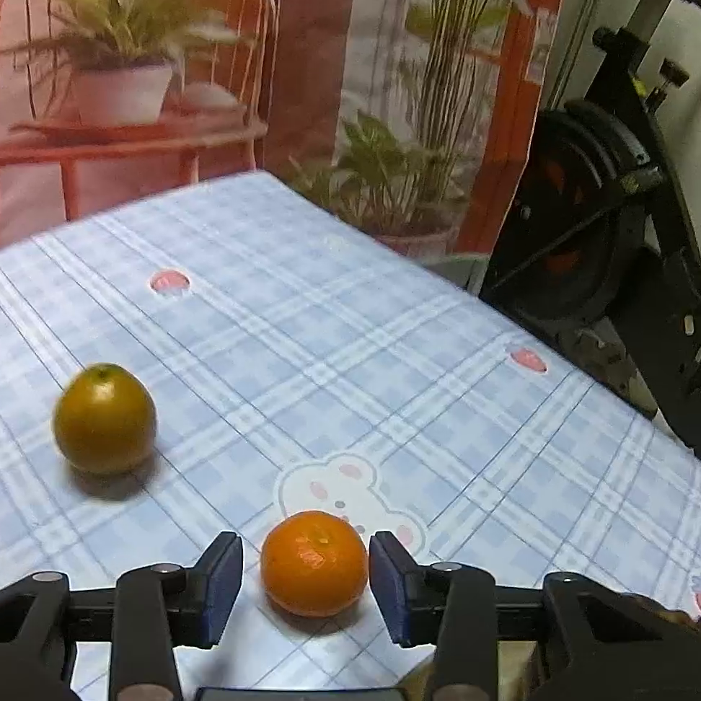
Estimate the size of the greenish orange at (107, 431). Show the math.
True size ≈ 4.5 cm
Opposite edges: (88, 366), (121, 477)
Size in pixels = √((121 − 88)² + (477 − 366)²) = 116 px
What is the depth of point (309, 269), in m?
0.342
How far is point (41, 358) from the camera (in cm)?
25.7
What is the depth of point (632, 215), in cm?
77.1
